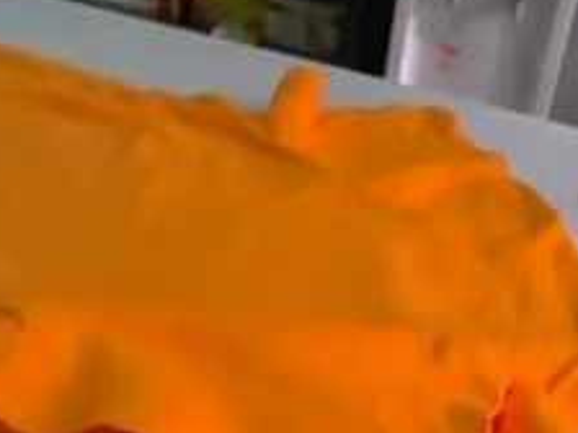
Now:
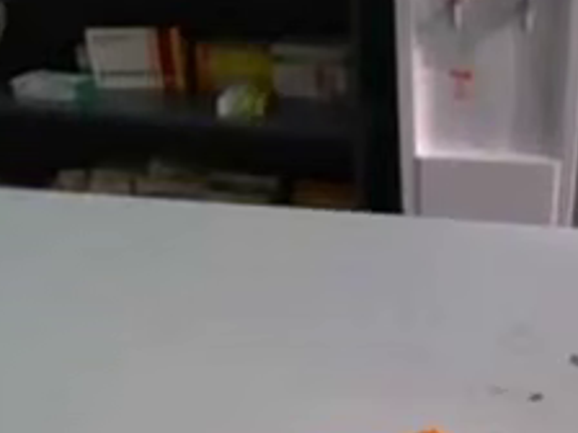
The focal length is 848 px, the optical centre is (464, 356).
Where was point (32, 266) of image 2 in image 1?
[147, 64]
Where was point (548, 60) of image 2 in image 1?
[528, 52]
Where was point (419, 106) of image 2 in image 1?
[404, 71]
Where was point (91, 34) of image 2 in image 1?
out of view
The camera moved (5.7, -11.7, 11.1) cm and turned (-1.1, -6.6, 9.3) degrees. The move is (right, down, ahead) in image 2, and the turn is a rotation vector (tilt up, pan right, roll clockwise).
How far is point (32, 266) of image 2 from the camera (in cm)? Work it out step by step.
Same point in image 1: (147, 64)
Lens distortion: small
With the camera's turn undone = (147, 64) rotated by (1.1, 6.6, -9.3) degrees = (210, 103)
Disparity in x = 210 - 32 = 178 px
Pixels from centre = 210 - 464 = -254 px
Depth = (focal length · move right - pixels from centre · move ahead) / disparity = (848 · 5.7 - (-254) · 11.1) / 178 = (4833.6 - (-2819.4)) / 178 = 7653 / 178 = 43.0 cm
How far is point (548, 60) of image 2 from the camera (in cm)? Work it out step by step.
Same point in image 1: (528, 52)
Lens distortion: small
With the camera's turn undone = (528, 52) rotated by (1.1, 6.6, -9.3) degrees = (575, 15)
Disparity in y = 15 - 60 = -45 px
Pixels from centre = 15 - 356 = -341 px
Depth = (focal length · move down - pixels from centre · move ahead) / disparity = (848 · (-11.7) - (-341) · 11.1) / (-45) = (-9921.6 - (-3785.1)) / (-45) = -6136.5 / (-45) = 136.4 cm
